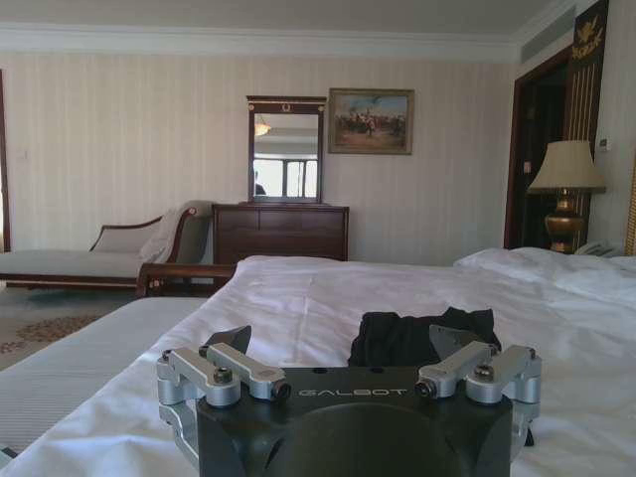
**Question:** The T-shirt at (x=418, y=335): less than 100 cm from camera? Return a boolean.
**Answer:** True

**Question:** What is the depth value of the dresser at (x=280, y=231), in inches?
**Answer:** 128.3

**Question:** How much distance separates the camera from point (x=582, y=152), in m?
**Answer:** 2.339

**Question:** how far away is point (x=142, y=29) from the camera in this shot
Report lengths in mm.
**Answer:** 3524

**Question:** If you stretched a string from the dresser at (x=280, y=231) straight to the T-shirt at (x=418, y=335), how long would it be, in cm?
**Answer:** 270.1

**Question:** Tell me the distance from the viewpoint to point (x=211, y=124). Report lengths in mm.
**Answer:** 3645

